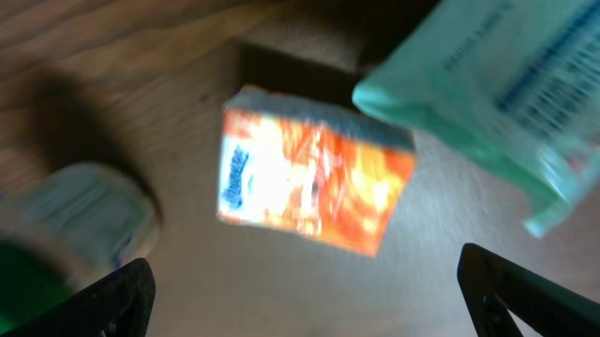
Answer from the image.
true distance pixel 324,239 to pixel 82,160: 144 mm
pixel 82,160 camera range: 170 mm
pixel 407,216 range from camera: 147 mm
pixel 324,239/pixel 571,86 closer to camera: pixel 571,86
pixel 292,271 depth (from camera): 178 mm
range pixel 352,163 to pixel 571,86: 63 mm
